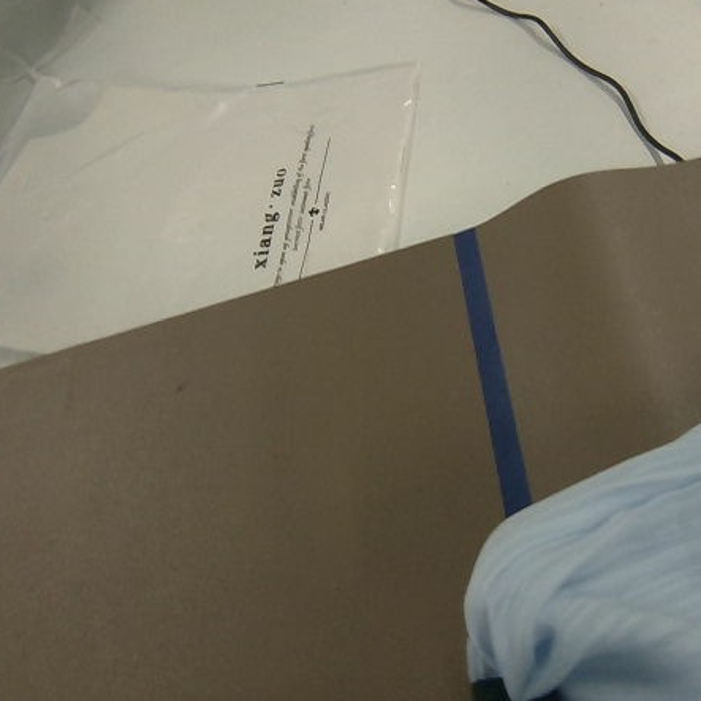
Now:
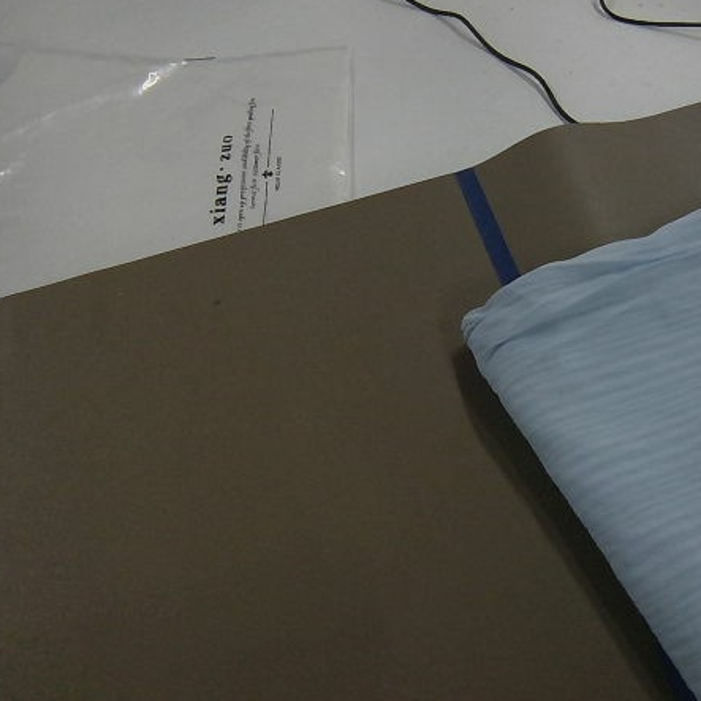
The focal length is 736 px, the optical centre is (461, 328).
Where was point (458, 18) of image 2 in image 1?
[536, 21]
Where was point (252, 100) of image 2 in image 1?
[311, 128]
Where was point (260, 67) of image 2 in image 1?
[325, 90]
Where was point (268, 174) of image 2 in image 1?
[314, 212]
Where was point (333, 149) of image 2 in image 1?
[383, 182]
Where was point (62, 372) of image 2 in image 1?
[33, 457]
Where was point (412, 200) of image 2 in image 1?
[401, 269]
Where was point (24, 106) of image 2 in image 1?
[99, 145]
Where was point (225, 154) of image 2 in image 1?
[276, 189]
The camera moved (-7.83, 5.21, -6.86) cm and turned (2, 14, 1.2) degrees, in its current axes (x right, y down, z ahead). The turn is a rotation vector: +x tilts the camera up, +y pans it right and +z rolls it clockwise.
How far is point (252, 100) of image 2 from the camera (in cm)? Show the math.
In image 1: (311, 128)
Lens distortion: small
Corrected for the turn = (311, 128) rotated by (-2, -14, -1.2) degrees = (108, 145)
Disparity in x = 108 − 252 = -144 px
Pixels from centre = 108 − 461 = -353 px
Depth = (focal length × move right − pixels from centre × move ahead) ÷ disparity = (736 × (-7.83) − (-353) × (-6.86)) ÷ (-144) = (-5762.88 − 2421.58) ÷ (-144) = -8184.46 ÷ (-144) = 56.8 cm
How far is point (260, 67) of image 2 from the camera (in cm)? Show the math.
In image 1: (325, 90)
Lens distortion: small
Corrected for the turn = (325, 90) rotated by (-2, -14, -1.2) degrees = (124, 105)
Disparity in x = 124 − 260 = -136 px
Pixels from centre = 124 − 461 = -337 px
Depth = (focal length × move right − pixels from centre × move ahead) ÷ disparity = (736 × (-7.83) − (-337) × (-6.86)) ÷ (-136) = (-5762.88 − 2311.82) ÷ (-136) = -8074.7 ÷ (-136) = 59.4 cm
